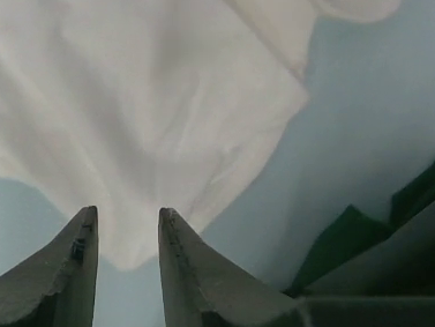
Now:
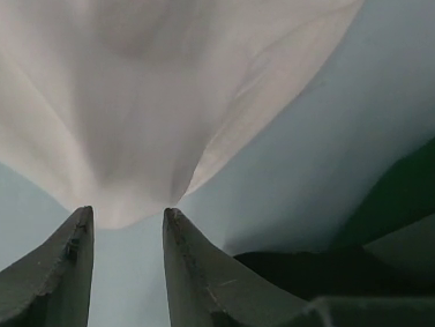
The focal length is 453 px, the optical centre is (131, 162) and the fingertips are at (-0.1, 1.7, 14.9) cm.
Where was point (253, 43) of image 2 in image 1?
[223, 147]
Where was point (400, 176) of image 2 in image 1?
[326, 238]
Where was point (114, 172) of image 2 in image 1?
[136, 228]
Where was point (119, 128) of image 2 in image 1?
[142, 196]
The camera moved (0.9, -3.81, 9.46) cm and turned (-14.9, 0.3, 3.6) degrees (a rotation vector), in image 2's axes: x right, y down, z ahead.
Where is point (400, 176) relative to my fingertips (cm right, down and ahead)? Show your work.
Same point in image 1: (326, 238)
Lens distortion: small
Corrected for the turn = (326, 238) rotated by (14.9, -0.3, -3.6) degrees = (323, 107)
Parallax in x = 323 - 400 = -77 px
Pixels from centre = 323 - 131 = 192 px
Depth = (focal length · move right - pixels from centre · move ahead) / parallax = (453 · 0.9 - 192 · 9.46) / (-77) = (407.7 - 1816.32) / (-77) = -1408.62 / (-77) = 18.3 cm
Right of the camera = (x - centre x) · depth / focal length = (400 - 131) · 18.3 / 453 = 10.9 cm
Down from the camera = (y - centre y) · depth / focal length = (176 - 162) · 18.3 / 453 = 0.6 cm
Offset = (right, down, depth) - fingertips = (10.9, 0.6, 18.3) - (-0.1, 1.7, 14.9) = (11.0, -1.1, 3.4) cm
Between the fingers? no
